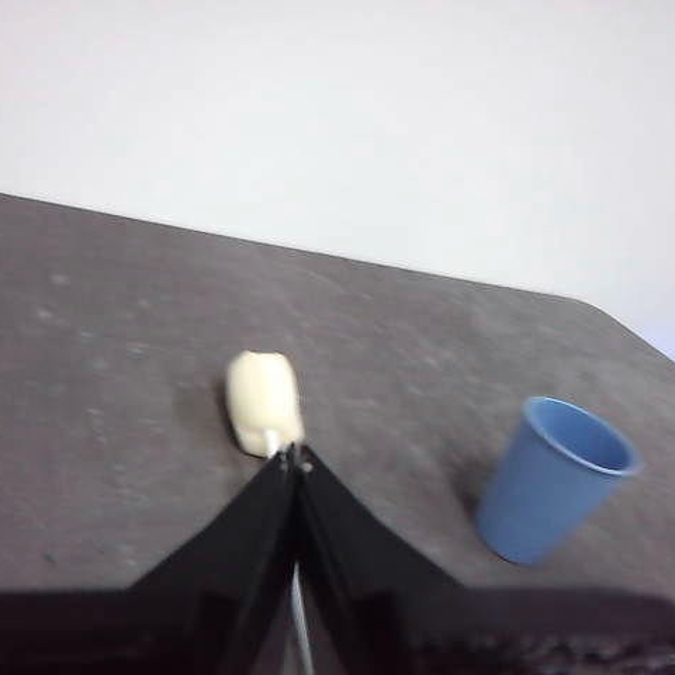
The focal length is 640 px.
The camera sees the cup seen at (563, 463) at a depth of 0.42 meters.
